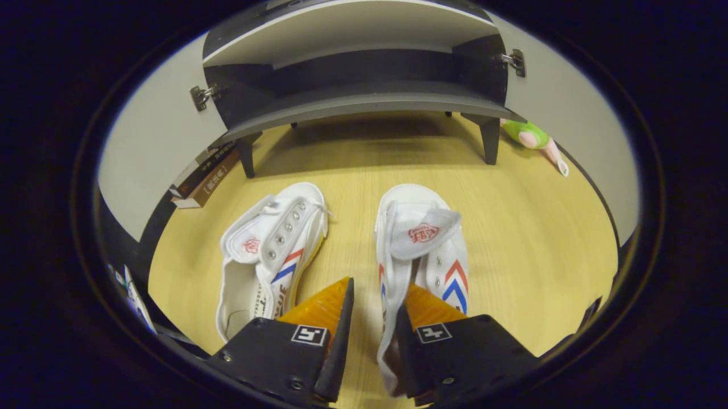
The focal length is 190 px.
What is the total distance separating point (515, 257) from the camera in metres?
0.155

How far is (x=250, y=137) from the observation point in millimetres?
256

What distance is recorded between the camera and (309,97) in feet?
0.924

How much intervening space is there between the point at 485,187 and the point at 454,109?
0.139 m

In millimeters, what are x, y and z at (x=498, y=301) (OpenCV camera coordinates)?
(141, 112, 128)

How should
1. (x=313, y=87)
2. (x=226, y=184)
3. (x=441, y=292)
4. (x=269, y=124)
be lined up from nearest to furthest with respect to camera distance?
(x=441, y=292) → (x=269, y=124) → (x=226, y=184) → (x=313, y=87)

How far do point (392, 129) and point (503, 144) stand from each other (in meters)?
0.274

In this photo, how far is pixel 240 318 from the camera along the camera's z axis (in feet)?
0.376

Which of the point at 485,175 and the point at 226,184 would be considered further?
the point at 226,184

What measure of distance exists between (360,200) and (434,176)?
0.400 ft

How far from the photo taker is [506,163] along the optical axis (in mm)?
263

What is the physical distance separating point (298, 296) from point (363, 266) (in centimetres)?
8.1

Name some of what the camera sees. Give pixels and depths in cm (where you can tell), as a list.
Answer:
- shoe cabinet (364,102): 19.8 cm
- green plush toy (531,136)

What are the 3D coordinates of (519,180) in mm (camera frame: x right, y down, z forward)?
(275, -59, 233)

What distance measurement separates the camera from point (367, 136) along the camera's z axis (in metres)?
0.361

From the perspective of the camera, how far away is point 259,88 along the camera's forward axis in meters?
0.282

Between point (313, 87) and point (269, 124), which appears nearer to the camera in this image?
point (269, 124)

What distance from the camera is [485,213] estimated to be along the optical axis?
20.4 centimetres
